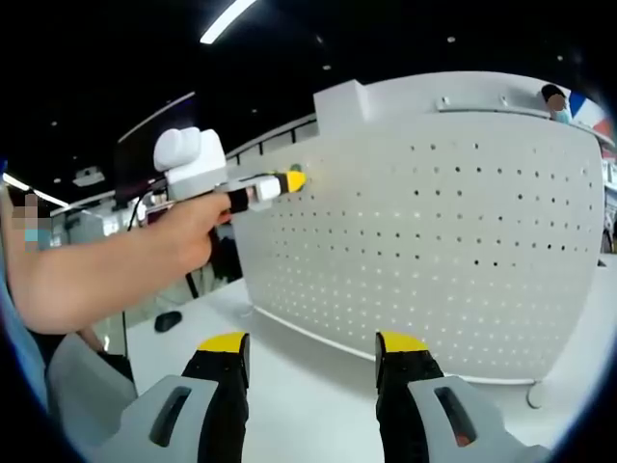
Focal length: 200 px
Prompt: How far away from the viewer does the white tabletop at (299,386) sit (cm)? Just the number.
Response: 27.1

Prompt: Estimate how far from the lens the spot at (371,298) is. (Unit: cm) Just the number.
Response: 28.4

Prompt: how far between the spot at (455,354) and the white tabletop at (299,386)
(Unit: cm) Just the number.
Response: 25.0

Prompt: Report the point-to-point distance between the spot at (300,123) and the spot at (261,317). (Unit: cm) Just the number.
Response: 399.8

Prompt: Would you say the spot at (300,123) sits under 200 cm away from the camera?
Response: nope

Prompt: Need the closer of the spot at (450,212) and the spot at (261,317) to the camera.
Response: spot at (450,212)

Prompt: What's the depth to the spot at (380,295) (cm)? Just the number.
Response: 27.3

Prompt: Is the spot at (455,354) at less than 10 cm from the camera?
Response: nope

